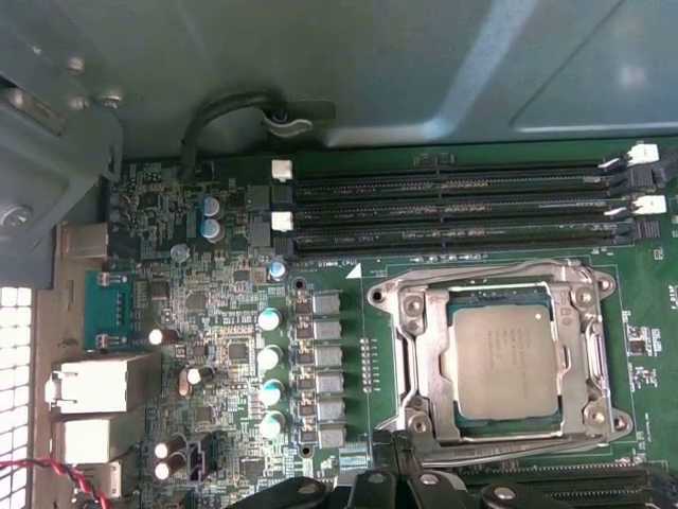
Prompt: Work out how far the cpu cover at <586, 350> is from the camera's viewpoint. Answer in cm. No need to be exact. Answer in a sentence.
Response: From the viewpoint of this photo, the cpu cover at <586, 350> is 16 centimetres away.

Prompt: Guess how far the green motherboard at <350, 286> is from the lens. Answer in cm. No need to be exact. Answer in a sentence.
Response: The green motherboard at <350, 286> lies at roughly 17 centimetres from the camera.

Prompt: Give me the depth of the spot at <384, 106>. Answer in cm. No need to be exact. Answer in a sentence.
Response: Looking through the camera, the spot at <384, 106> is about 15 centimetres away.

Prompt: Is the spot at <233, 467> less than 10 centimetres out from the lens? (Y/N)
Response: N

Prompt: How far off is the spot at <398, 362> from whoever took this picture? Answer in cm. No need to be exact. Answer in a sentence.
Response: In this image, the depth of the spot at <398, 362> is roughly 17 centimetres.

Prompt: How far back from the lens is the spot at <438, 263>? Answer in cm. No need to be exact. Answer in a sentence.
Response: The spot at <438, 263> lies at roughly 17 centimetres from the camera.

